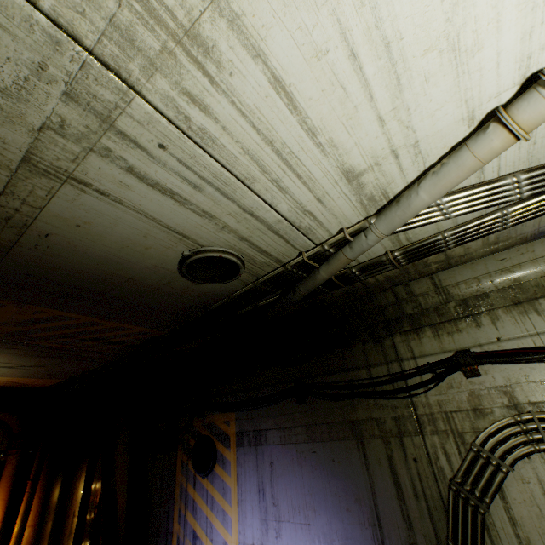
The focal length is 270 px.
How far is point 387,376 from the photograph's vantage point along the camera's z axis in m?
4.75

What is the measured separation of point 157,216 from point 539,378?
5.18m

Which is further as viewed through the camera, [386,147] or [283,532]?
[283,532]

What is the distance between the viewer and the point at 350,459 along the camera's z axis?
15.3 feet

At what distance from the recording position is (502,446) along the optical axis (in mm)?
3578

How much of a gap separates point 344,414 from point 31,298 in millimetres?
5355

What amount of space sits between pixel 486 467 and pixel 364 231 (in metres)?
3.61

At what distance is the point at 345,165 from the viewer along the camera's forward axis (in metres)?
2.37

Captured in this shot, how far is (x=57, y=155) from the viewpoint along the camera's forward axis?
203cm

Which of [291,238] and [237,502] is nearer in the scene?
[291,238]

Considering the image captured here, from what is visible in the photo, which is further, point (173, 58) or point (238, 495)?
point (238, 495)

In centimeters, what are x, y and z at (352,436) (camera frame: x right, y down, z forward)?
(139, 286, 476)

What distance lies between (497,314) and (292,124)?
168 inches

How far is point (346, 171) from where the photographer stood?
2428 millimetres

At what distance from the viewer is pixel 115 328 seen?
17.2ft

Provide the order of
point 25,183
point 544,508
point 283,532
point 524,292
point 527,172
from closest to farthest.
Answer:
point 25,183 < point 527,172 < point 544,508 < point 524,292 < point 283,532

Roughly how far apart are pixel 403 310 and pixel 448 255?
1346mm

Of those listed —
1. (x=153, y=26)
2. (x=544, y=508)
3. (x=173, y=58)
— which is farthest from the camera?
(x=544, y=508)

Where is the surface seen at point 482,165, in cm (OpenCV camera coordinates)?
(166, -84, 215)

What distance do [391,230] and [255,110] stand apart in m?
1.76

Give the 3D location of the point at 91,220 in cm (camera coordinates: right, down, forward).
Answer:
(-176, -51, 265)

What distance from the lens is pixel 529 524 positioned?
3279 millimetres

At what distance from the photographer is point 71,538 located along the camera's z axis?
28.0 ft
